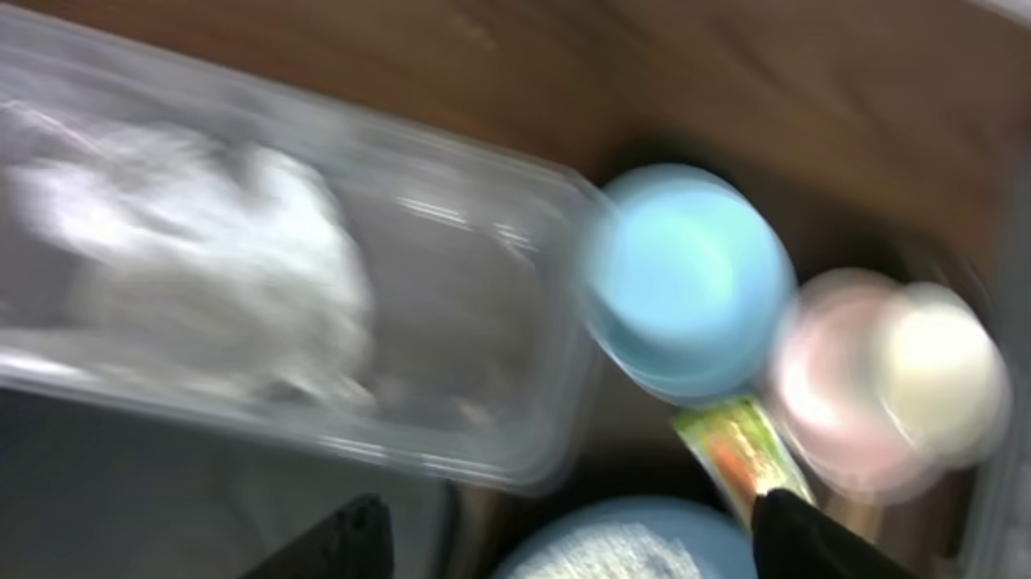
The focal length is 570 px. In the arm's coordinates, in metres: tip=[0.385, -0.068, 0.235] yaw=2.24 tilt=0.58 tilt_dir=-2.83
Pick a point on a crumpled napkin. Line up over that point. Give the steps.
Crumpled napkin: at (194, 247)
Where the gripper would land: (471, 410)
Error right in the image ~ -0.141 m
Error up in the image ~ 0.082 m
Image right, in the arm's axes = (cos(yaw), sin(yaw)) = (cos(2.24), sin(2.24)) = (-0.620, 0.784)
Image up, in the arm's axes = (-sin(yaw), cos(yaw)) = (-0.784, -0.620)
Move = error right * image right + error up * image up = -0.141 * (-0.620, 0.784) + 0.082 * (-0.784, -0.620) = (0.023, -0.161) m
Goal = tip + move = (0.385, -0.068) + (0.023, -0.161) = (0.408, -0.229) m
Distance to move = sqrt(0.023**2 + (-0.161)**2) = 0.163 m
Already lined up (within 0.02 m)? 0.163 >= 0.02, so no
